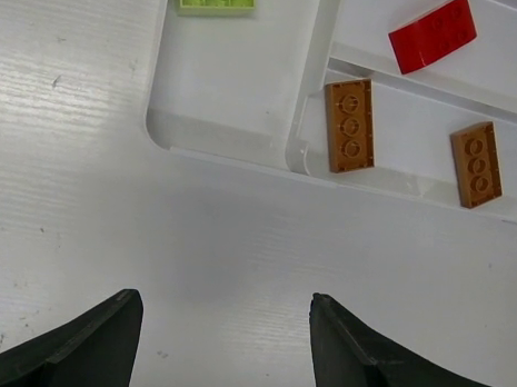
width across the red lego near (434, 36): 3.2 centimeters.
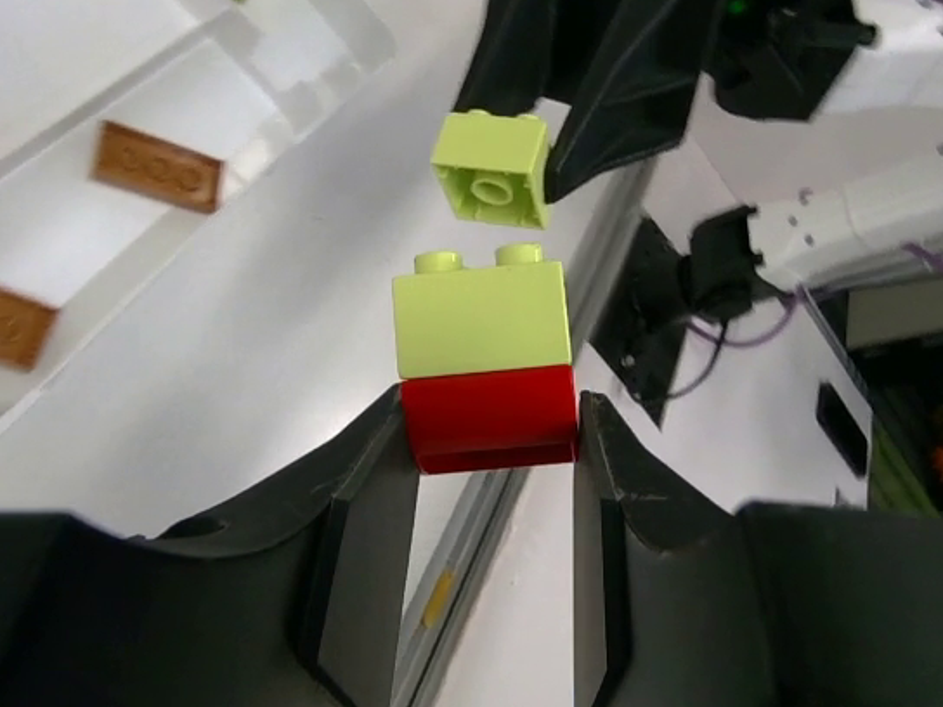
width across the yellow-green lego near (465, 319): 1.9 centimeters.
